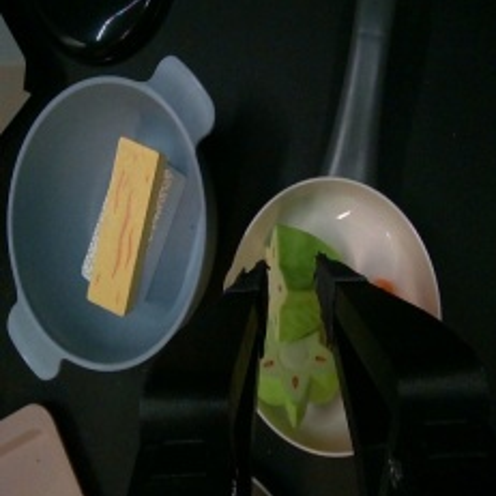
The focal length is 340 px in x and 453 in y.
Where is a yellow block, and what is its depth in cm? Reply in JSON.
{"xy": [136, 179], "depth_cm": 18.1}
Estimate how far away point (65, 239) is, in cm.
20.6
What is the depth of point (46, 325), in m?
0.185
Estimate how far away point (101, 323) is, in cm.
20.3
